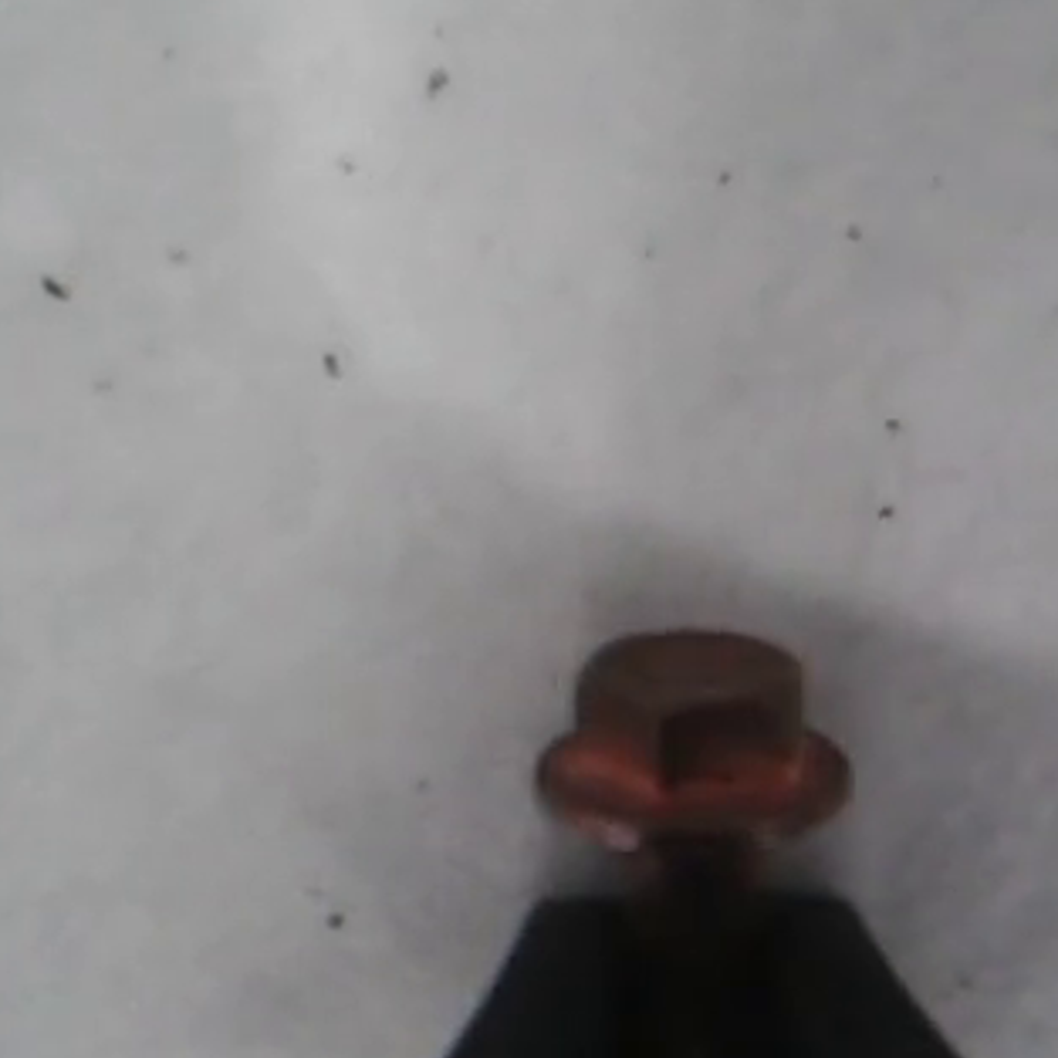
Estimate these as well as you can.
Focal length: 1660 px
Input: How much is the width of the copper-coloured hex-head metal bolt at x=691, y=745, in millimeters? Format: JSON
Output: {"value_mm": 17}
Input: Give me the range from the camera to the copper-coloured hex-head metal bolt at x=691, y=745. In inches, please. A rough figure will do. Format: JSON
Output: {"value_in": 4}
